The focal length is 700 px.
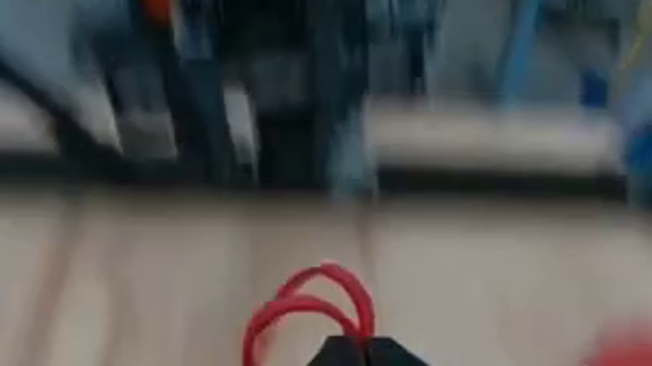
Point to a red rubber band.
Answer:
[300,304]

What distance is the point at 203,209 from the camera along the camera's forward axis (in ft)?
2.000

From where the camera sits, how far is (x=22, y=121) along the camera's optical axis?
669 mm

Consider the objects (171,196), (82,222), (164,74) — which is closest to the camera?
(164,74)

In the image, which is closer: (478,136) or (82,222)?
(82,222)

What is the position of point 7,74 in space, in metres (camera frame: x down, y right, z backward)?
(-0.085, -0.250, -0.539)

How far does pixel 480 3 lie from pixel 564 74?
722 mm

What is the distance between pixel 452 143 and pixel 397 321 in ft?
0.870

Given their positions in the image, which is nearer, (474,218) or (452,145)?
(474,218)

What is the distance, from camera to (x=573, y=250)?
622 millimetres

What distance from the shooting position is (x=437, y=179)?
26.29 inches

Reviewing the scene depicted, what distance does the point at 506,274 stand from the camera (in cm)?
58.2

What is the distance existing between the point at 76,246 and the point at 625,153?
0.556m

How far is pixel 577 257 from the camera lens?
0.613 metres

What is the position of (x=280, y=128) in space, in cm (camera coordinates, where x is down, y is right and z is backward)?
(-4.6, -4.0, -60.2)

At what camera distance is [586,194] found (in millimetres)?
675

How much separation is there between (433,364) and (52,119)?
0.361m

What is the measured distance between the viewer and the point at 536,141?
754 mm
